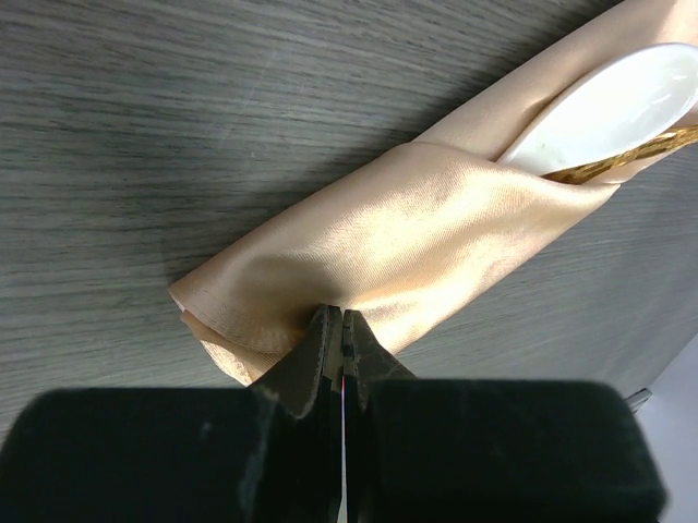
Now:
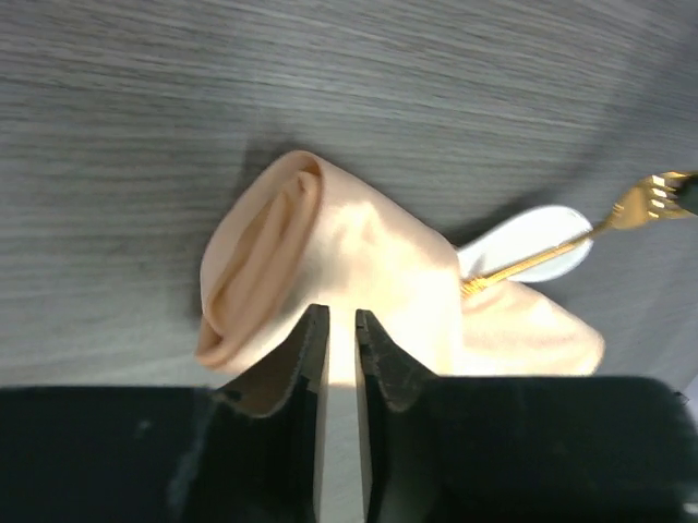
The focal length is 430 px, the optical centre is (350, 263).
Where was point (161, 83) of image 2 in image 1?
[181, 122]
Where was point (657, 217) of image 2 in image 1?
moved
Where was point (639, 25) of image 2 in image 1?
hidden
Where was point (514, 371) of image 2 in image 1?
hidden
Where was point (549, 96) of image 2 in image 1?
hidden
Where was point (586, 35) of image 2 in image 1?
hidden
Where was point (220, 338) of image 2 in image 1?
hidden
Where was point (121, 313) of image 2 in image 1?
[121, 368]
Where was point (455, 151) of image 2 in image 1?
hidden
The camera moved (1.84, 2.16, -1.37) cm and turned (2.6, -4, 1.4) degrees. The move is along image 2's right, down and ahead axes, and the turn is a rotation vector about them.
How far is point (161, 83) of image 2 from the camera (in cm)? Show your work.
Same point in image 1: (181, 122)
Lens distortion: small
Corrected for the turn = (181, 122) rotated by (-2.6, 4, -1.4) degrees = (214, 150)
Disparity in y = 150 - 83 = 67 px
Pixels from centre = 150 - 263 = -113 px
Depth = (focal length * move down - pixels from centre * move ahead) / disparity = (430 * 2.16 - (-113) * (-1.37)) / 67 = (928.8 - 154.81) / 67 = 773.99 / 67 = 11.6 cm
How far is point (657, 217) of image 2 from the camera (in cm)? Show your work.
Same point in image 1: it moved, so can't triangulate
Estimated depth: about 20.3 cm
